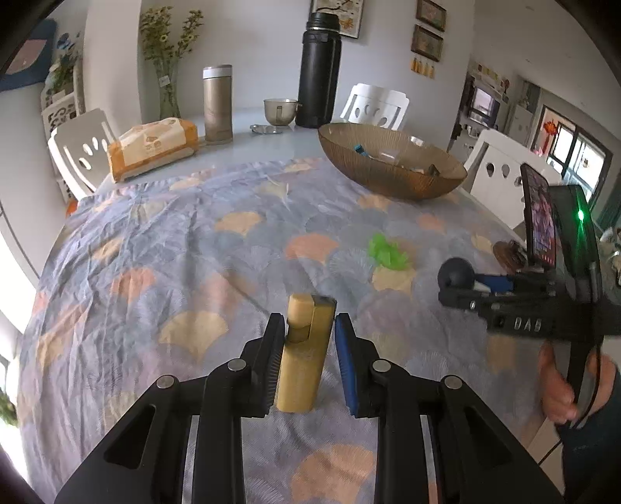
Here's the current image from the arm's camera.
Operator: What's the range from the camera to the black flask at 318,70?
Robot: 0.514 metres.
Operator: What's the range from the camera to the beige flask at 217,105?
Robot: 0.432 metres.
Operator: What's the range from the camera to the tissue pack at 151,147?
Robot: 0.354 metres.
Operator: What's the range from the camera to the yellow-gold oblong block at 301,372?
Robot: 0.117 metres.
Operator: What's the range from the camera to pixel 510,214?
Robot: 0.552 metres.
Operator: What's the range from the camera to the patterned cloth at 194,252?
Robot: 0.229 metres.
